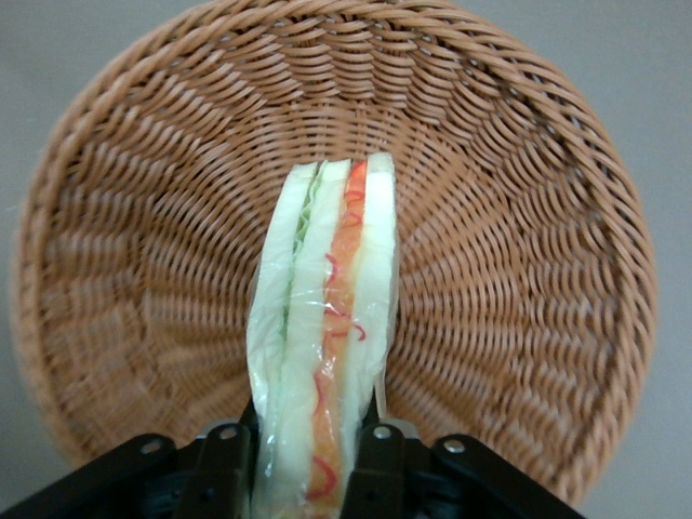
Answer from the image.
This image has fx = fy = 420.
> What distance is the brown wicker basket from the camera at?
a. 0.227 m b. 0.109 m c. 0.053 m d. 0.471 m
a
